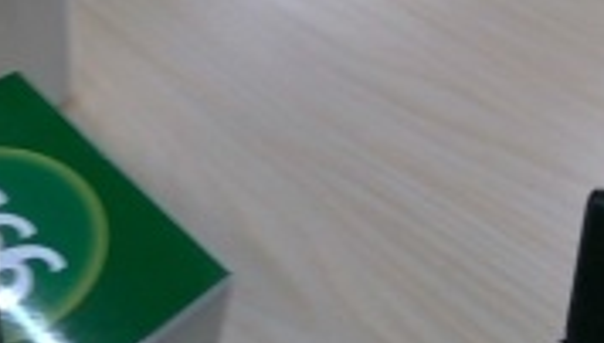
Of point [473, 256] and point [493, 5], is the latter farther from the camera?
yes
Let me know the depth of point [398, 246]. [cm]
~27 centimeters
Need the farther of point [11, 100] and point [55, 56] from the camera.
point [55, 56]
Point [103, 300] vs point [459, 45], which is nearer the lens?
point [103, 300]
